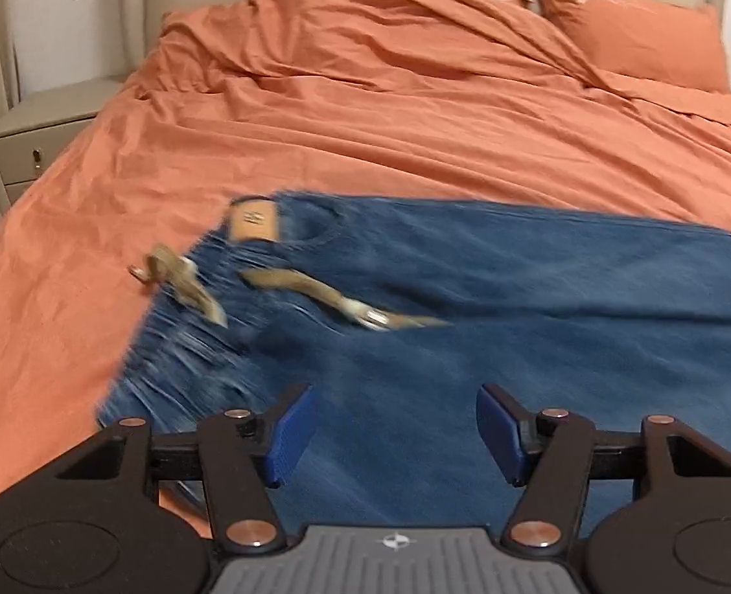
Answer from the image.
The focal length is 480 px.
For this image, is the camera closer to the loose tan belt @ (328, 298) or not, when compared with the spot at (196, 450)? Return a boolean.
False

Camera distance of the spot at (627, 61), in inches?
41.1

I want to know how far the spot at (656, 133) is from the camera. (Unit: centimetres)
81.1

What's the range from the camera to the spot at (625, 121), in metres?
0.821

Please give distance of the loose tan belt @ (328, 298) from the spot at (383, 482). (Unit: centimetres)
17.6

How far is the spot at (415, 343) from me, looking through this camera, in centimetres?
35.6

